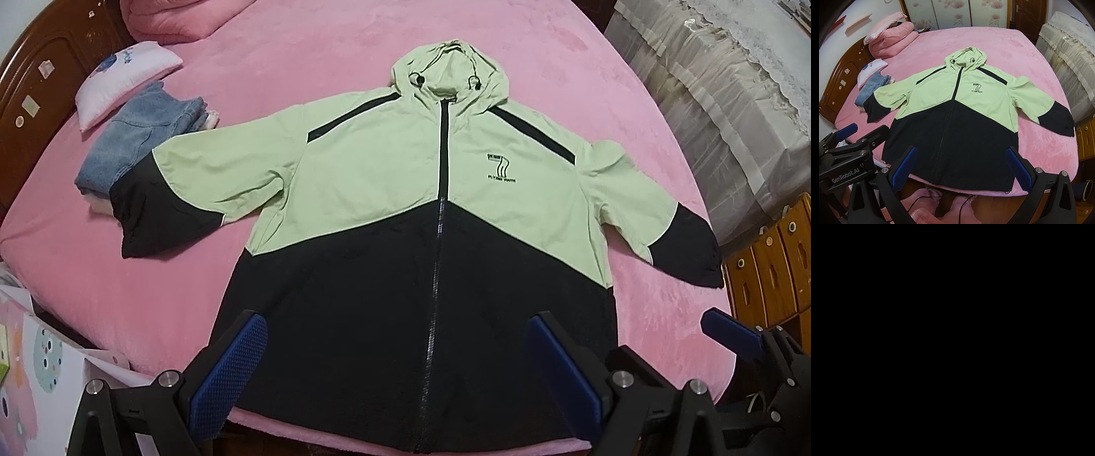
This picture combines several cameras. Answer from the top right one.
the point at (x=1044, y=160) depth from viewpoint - 30.5 centimeters
